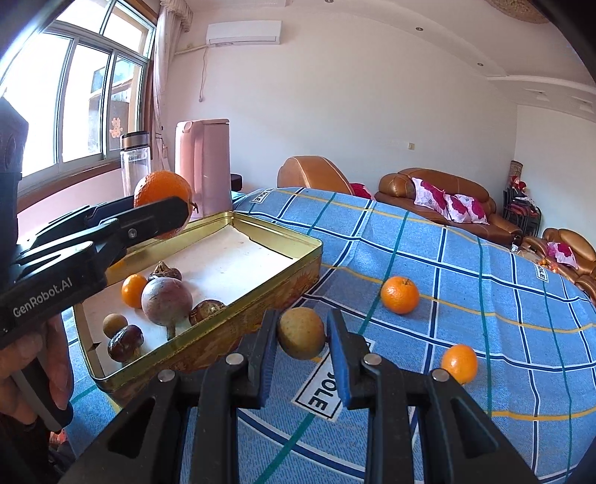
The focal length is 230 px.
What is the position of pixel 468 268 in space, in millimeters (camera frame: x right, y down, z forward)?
(269, 20, 295)

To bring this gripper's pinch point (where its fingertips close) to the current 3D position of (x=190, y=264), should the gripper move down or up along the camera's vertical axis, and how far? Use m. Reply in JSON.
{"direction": "up", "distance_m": 0.026}

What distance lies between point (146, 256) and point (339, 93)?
262.7 cm

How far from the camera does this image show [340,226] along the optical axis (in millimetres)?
406

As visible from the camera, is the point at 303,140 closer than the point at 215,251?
No

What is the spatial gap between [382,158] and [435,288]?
262.0 centimetres

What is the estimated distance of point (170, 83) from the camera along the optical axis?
5.556 feet

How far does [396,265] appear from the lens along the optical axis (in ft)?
1.074

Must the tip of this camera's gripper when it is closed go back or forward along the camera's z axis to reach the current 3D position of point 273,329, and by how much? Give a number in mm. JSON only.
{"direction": "back", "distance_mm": 29}

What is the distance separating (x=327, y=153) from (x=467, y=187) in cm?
198.6

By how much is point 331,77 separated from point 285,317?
2.751 meters

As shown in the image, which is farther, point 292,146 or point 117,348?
point 292,146

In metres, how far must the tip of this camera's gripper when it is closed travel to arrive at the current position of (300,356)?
0.030

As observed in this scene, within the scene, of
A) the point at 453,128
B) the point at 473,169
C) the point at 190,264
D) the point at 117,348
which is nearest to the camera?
the point at 117,348

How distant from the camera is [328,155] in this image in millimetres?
2398

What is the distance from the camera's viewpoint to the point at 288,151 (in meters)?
2.331

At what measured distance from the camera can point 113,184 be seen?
119.5 centimetres

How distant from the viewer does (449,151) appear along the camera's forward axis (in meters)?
2.441

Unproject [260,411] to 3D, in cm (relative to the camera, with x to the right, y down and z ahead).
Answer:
(-2.9, 11.4, 13.8)

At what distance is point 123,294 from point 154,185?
16.4cm

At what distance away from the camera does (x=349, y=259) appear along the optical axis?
1.136 ft

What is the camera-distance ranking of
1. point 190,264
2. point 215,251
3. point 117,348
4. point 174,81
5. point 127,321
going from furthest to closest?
point 174,81
point 215,251
point 190,264
point 127,321
point 117,348

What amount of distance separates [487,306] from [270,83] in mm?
2626

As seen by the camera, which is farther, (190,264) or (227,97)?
(227,97)

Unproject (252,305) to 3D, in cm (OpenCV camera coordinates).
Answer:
(-4.2, 4.2, 19.3)

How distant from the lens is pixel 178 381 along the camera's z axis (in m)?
0.064

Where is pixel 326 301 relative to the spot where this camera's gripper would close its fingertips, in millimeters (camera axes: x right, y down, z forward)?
(28, 15, 130)
